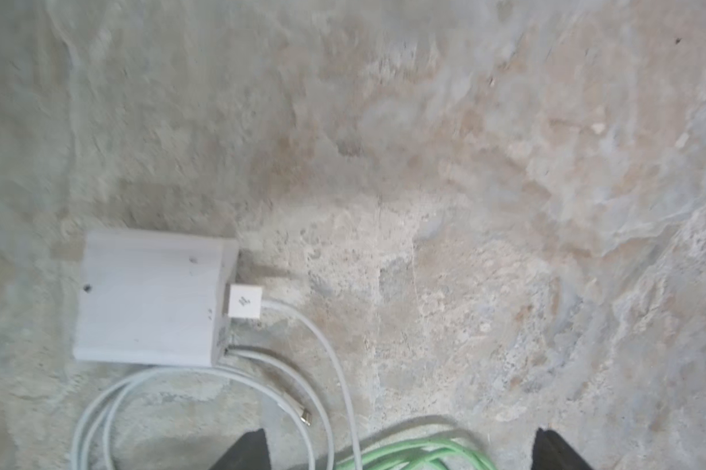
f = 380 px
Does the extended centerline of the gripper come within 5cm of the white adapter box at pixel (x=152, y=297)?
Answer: no
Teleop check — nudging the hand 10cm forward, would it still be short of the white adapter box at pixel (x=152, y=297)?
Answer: no
